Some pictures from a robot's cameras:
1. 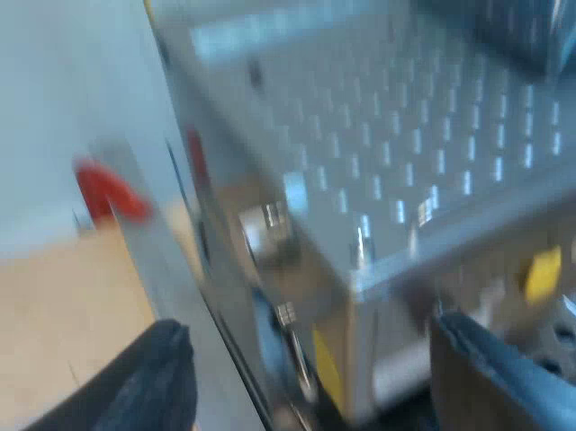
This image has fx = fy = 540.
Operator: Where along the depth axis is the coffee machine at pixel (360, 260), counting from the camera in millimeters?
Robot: 214mm
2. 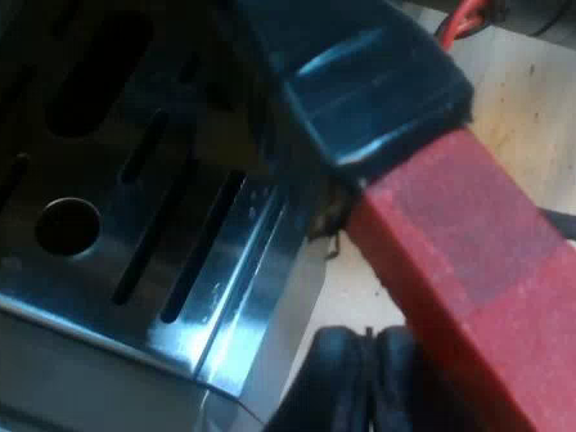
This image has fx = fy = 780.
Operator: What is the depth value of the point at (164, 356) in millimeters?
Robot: 226mm
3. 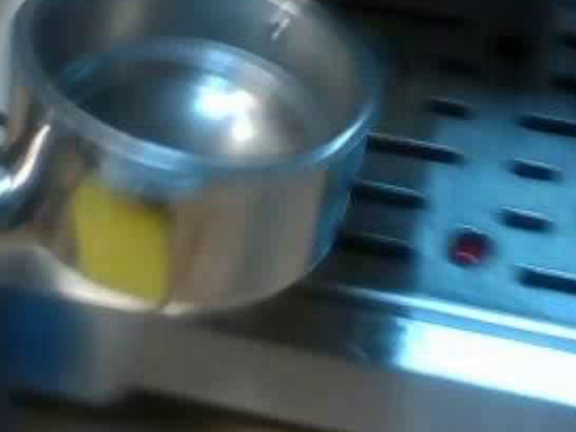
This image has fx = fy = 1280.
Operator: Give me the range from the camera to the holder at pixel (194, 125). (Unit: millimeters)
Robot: 272mm
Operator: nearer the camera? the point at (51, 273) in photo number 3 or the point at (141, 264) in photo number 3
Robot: the point at (141, 264) in photo number 3
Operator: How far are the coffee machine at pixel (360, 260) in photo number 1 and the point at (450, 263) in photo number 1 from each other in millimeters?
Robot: 41mm
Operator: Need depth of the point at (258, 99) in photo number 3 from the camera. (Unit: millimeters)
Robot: 279mm
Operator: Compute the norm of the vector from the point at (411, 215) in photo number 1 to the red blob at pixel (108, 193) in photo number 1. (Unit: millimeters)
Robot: 521mm
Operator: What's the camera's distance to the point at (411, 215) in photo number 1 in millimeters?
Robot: 226mm
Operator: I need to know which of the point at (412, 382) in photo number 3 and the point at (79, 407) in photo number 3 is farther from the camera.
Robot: the point at (79, 407) in photo number 3
